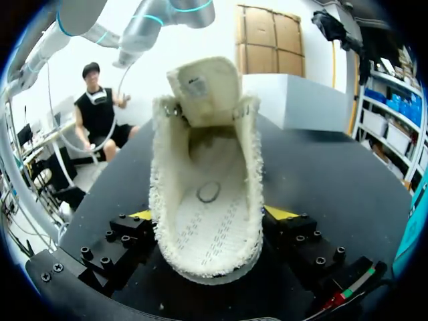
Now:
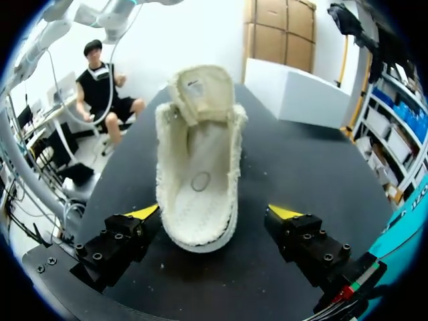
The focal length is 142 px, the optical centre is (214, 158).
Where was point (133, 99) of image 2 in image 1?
[131, 127]
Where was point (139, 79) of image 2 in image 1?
[137, 106]
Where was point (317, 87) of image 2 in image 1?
[315, 90]
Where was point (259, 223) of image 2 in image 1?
hidden
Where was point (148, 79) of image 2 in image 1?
[146, 106]
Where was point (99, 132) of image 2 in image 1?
[98, 159]
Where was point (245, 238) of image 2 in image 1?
[274, 255]
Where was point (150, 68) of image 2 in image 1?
[147, 95]
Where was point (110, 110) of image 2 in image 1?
[109, 137]
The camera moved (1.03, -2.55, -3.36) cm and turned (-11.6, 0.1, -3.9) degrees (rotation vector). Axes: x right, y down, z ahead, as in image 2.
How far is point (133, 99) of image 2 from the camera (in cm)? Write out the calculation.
Match in image 1: (131, 127)
Lens distortion: too large to triangulate
Depth ~ 112.0 cm
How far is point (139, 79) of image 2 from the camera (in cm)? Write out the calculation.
Match in image 1: (137, 106)
Lens distortion: too large to triangulate
Depth ~ 126.0 cm
